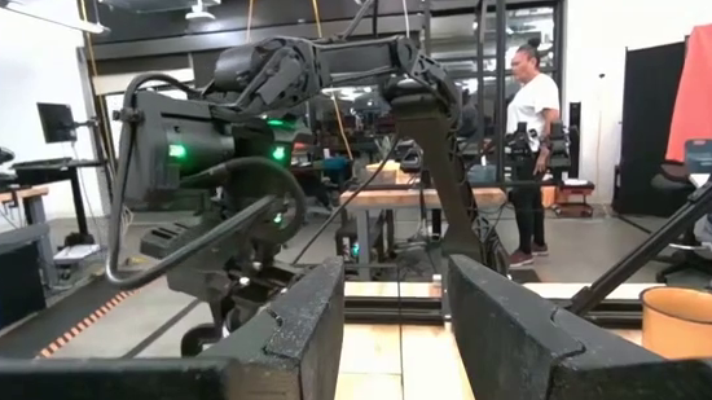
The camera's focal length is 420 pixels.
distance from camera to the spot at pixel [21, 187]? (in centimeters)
Approximately 322.4 centimeters.

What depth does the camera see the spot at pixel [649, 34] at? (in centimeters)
Approximately 414.7 centimeters.

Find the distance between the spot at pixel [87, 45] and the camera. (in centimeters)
Approximately 497.7 centimeters.

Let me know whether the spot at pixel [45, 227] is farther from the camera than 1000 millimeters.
Yep.

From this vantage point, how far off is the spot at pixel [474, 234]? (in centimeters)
Approximately 62.5 centimeters.

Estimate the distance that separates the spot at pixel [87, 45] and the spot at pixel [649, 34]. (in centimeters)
Approximately 622.0 centimeters.

